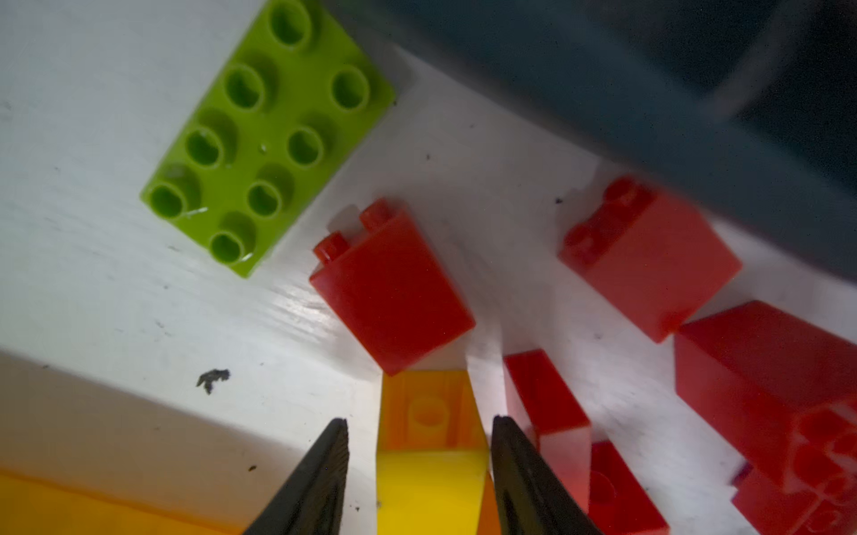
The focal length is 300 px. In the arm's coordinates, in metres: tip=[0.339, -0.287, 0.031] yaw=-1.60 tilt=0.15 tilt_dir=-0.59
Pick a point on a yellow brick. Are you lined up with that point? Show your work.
Yellow brick: at (431, 482)
Spot straight below the gripper: (424, 433)
Error right in the image: about 0.001 m
Error up in the image: about -0.001 m
Image right, in the arm's axes = (cos(yaw), sin(yaw)) = (cos(-1.60), sin(-1.60)) = (-0.029, -1.000)
Image up, in the arm's axes = (-sin(yaw), cos(yaw)) = (1.000, -0.029)
Move = error right * image right + error up * image up = 0.001 * (-0.029, -1.000) + (-0.001) * (1.000, -0.029) = (-0.001, -0.001) m
Goal = tip + move = (0.339, -0.287) + (-0.001, -0.001) = (0.338, -0.288) m
Length of the move = sqrt((-0.001)^2 + (-0.001)^2) = 0.001 m
Lined up (within 0.02 m)? 0.001 < 0.02, so yes
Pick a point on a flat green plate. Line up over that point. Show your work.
Flat green plate: at (264, 138)
Spot straight below the gripper: (424, 433)
Error right in the image: about -0.038 m
Error up in the image: about 0.082 m
Image right, in the arm's axes = (cos(yaw), sin(yaw)) = (cos(-1.60), sin(-1.60)) = (-0.029, -1.000)
Image up, in the arm's axes = (-sin(yaw), cos(yaw)) = (1.000, -0.029)
Move = error right * image right + error up * image up = -0.038 * (-0.029, -1.000) + 0.082 * (1.000, -0.029) = (0.083, 0.036) m
Goal = tip + move = (0.339, -0.287) + (0.083, 0.036) = (0.422, -0.251) m
Length of the move = sqrt(0.083^2 + 0.036^2) = 0.090 m
Lined up before moving (within 0.02 m)? 0.090 >= 0.02, so no
